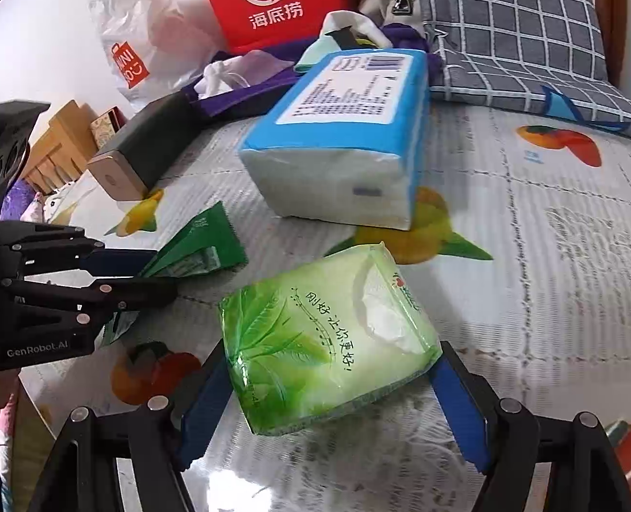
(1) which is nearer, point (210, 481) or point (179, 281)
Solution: Point (210, 481), by the look of it.
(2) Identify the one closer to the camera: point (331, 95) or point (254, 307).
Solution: point (254, 307)
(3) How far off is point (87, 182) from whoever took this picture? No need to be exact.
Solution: Estimated at 0.39 m.
